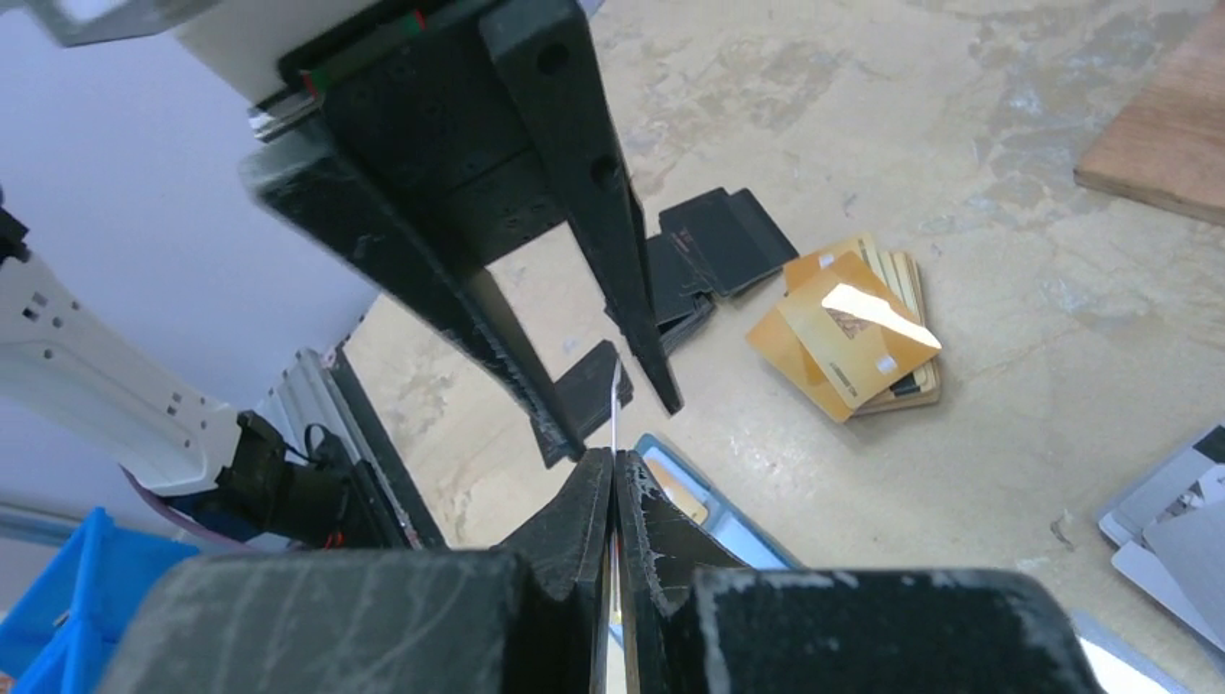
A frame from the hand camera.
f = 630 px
(1) Looking at the picture, what's the actual width of the orange-gold card at pixel (857, 328)? A rough figure will do.
Solution: Side to side, the width of the orange-gold card at pixel (857, 328) is about 5 centimeters.
